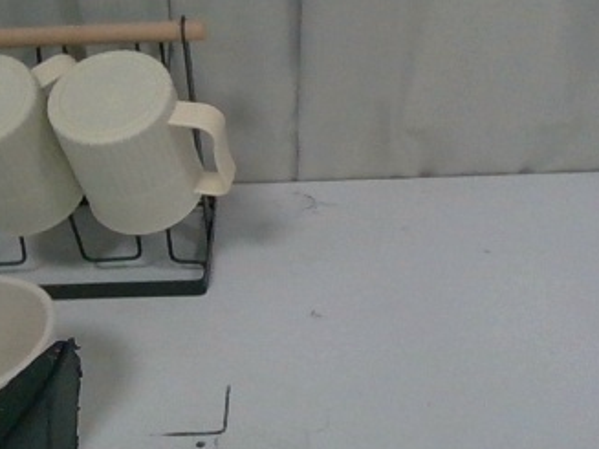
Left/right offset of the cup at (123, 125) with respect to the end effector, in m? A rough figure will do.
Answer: 0.10 left
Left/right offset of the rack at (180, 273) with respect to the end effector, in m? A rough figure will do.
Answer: 0.09 left
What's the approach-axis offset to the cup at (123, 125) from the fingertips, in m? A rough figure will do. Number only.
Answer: 0.30
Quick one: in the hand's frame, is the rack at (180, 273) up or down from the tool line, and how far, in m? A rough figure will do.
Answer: 0.25 down
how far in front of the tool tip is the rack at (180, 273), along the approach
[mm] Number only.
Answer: 344
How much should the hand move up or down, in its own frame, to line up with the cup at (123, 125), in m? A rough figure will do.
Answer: 0.11 down
